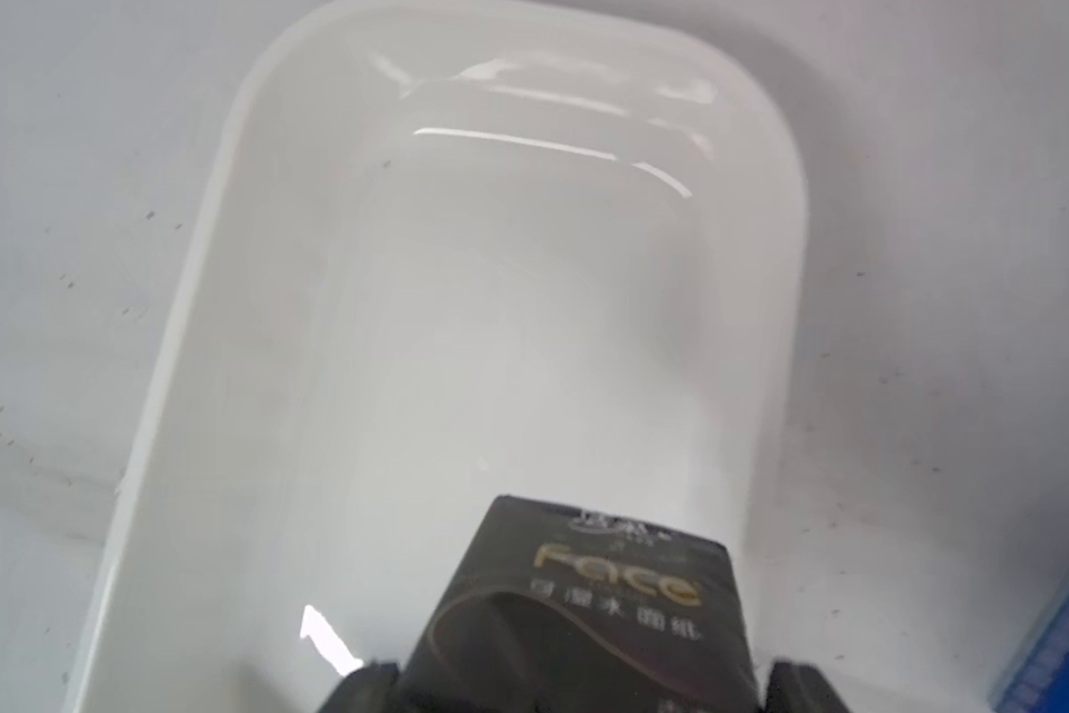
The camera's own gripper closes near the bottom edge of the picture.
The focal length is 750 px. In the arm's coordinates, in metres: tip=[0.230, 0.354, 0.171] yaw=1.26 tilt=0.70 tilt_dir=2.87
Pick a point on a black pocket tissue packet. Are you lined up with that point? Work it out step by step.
Black pocket tissue packet: at (585, 617)
Going straight down, the gripper lands at: (590, 707)
Gap right in the picture ≈ 0.000 m
Gap up in the picture ≈ 0.010 m
Picture right, in the arm's axes = (cos(yaw), sin(yaw)) = (cos(1.26), sin(1.26)) = (0.306, 0.952)
Picture up, in the arm's axes = (-sin(yaw), cos(yaw)) = (-0.952, 0.306)
Move = gap right · picture right + gap up · picture up = 0.000 · (0.306, 0.952) + 0.010 · (-0.952, 0.306) = (-0.010, 0.003) m
New position = tip + move = (0.230, 0.354) + (-0.010, 0.003) = (0.220, 0.357) m
Length of the move = √((-0.010)² + 0.003²) = 0.010 m
Lined up (within 0.02 m)? 0.010 < 0.02, so yes
